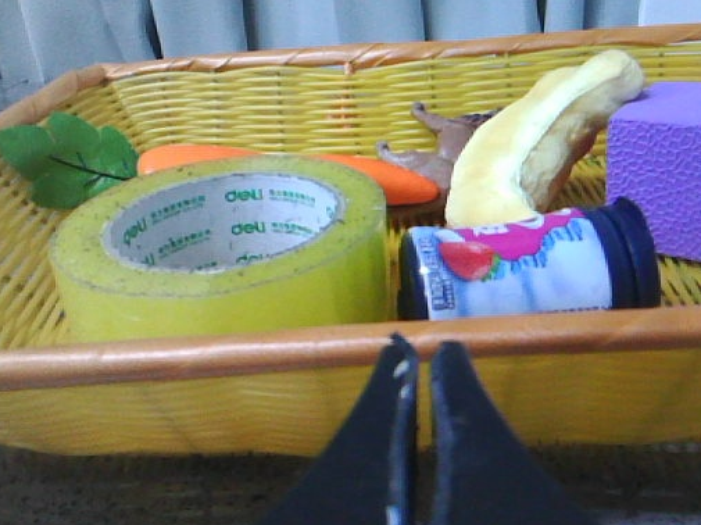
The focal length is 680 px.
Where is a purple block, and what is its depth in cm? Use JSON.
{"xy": [694, 147], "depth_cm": 27.0}
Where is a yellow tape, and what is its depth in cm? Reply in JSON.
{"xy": [265, 242], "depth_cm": 28.6}
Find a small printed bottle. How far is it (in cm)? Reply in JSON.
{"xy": [571, 259], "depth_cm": 21.9}
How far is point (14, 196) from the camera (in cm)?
30.0
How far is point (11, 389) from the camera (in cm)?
15.7
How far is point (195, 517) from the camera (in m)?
0.196
